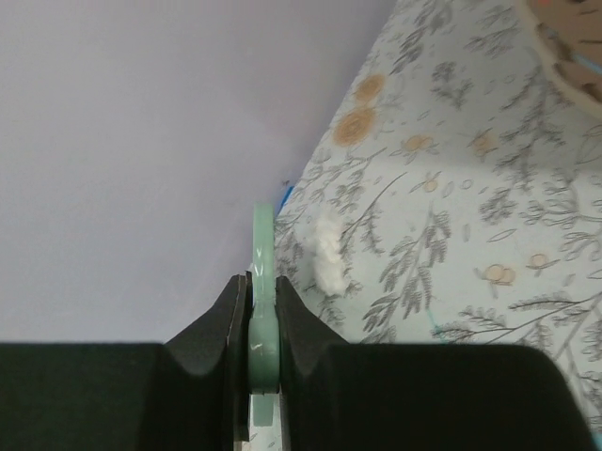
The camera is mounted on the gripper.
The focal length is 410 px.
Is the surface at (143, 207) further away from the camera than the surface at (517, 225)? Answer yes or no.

yes

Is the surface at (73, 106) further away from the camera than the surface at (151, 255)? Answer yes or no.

no

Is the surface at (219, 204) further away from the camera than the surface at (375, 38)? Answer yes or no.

no

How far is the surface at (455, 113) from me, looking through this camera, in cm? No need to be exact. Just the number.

28

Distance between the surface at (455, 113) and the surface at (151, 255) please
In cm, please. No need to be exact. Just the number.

24

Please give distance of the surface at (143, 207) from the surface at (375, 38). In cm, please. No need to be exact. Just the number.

27

